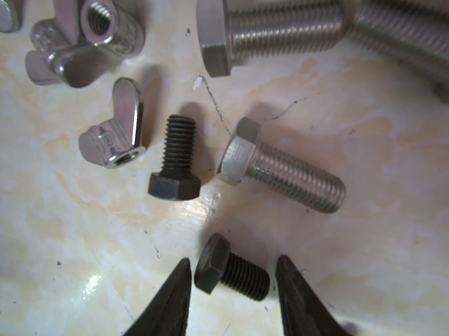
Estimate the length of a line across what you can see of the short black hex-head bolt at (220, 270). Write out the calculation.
Real size ≈ 3.6 cm
Edge pixels: (201, 254), (258, 301)
Size in the image = sqrt((258 - 201)^2 + (301 - 254)^2) = 74 px
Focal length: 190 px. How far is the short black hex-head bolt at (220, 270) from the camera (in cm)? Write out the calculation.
Distance = focal length * real size / size in the image = 190 * 3.6 / 74 = 9.2 cm
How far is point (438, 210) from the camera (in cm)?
8.1
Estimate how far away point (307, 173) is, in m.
0.073
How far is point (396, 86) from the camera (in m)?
0.076
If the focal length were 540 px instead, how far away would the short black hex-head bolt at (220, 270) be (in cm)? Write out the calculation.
Distance = focal length * real size / size in the image = 540 * 3.6 / 74 = 26.3 cm
